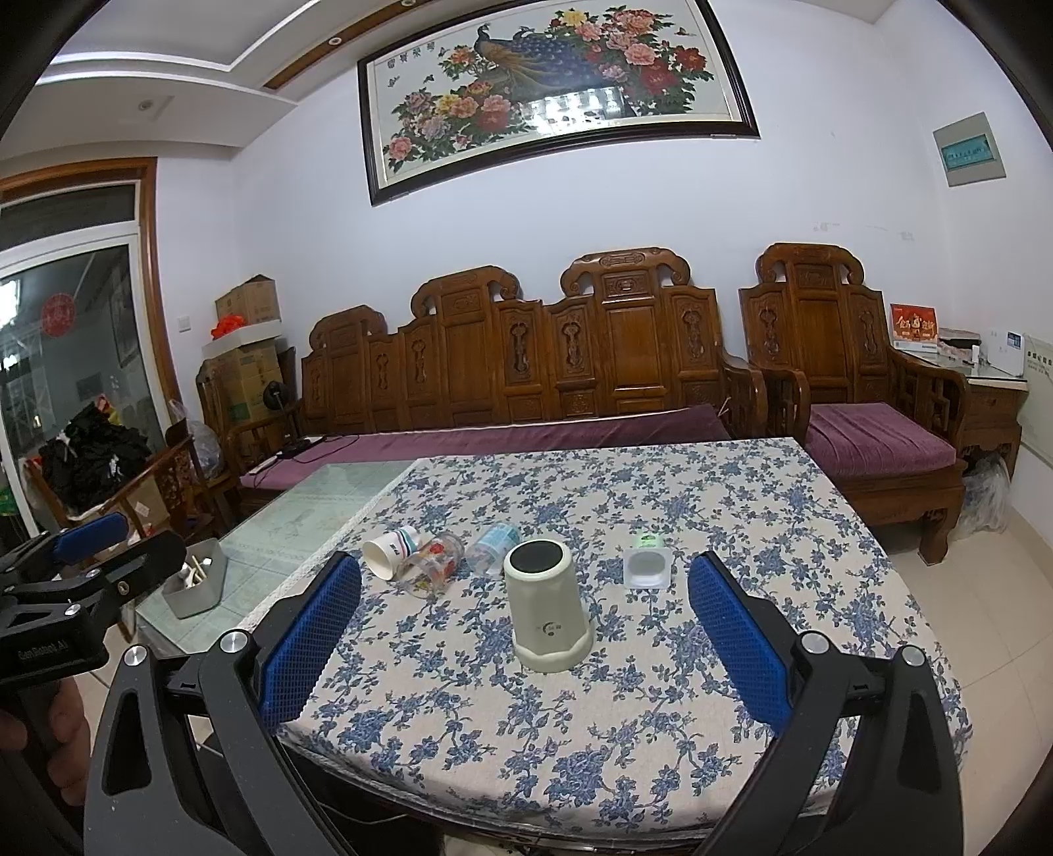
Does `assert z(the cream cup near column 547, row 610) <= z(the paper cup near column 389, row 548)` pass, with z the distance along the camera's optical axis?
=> yes
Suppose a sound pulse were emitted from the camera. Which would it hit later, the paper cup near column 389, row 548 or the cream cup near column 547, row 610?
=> the paper cup
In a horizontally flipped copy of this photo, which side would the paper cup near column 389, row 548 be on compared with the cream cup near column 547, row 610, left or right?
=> right
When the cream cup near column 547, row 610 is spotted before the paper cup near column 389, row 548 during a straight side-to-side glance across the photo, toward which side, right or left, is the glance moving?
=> left
